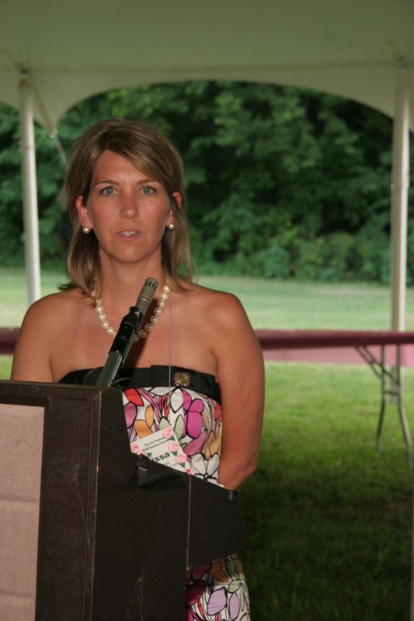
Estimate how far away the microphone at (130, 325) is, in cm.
269.2
